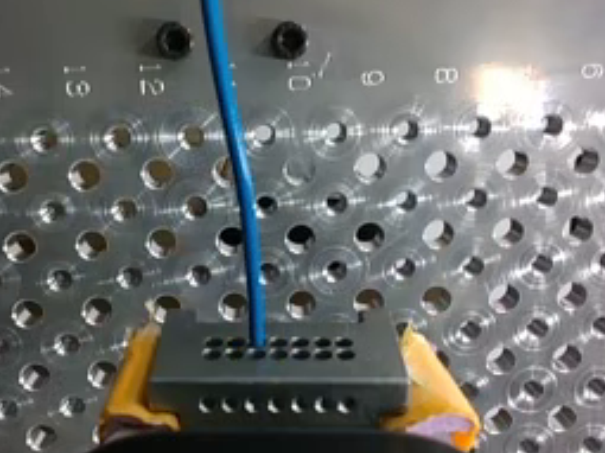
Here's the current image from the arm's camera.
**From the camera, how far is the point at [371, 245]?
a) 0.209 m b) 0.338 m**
a) 0.209 m

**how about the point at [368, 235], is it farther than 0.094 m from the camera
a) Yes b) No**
a) Yes

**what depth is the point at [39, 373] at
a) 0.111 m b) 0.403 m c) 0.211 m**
c) 0.211 m

